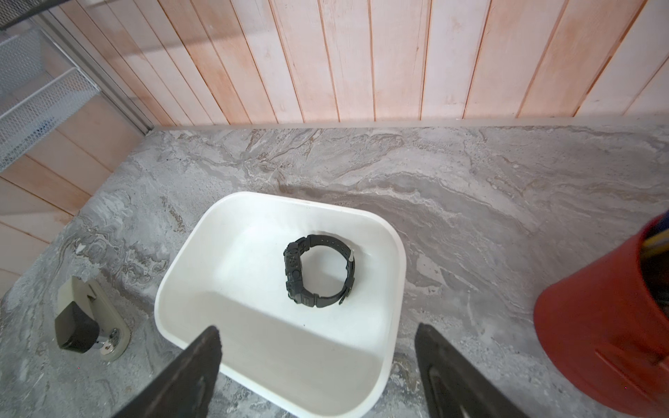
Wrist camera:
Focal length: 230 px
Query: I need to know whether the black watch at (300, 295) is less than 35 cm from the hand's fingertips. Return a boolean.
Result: true
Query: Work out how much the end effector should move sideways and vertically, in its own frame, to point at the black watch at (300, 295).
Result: left: 2.2 cm, then down: 9.6 cm
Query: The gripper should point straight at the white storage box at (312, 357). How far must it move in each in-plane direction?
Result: left: 1.0 cm, then down: 14.4 cm
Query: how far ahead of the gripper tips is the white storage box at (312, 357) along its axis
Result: 8.4 cm
